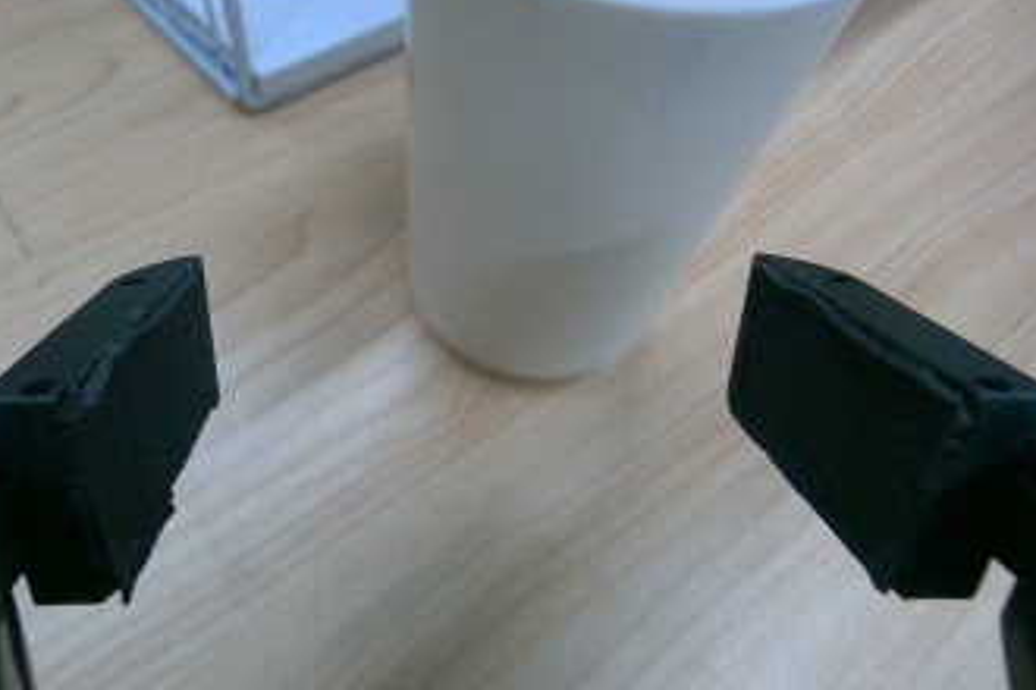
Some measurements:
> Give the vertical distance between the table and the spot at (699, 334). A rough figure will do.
about 0 cm
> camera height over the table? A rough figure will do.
about 15 cm
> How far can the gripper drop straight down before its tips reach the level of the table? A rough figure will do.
about 5 cm
